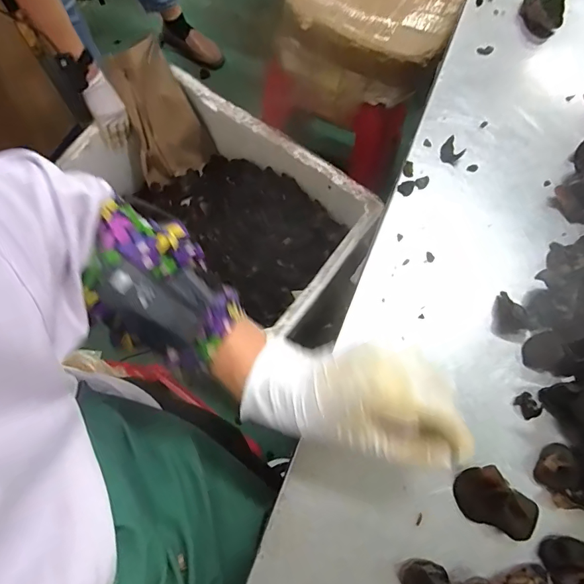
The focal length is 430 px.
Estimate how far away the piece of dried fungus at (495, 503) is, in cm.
34.5
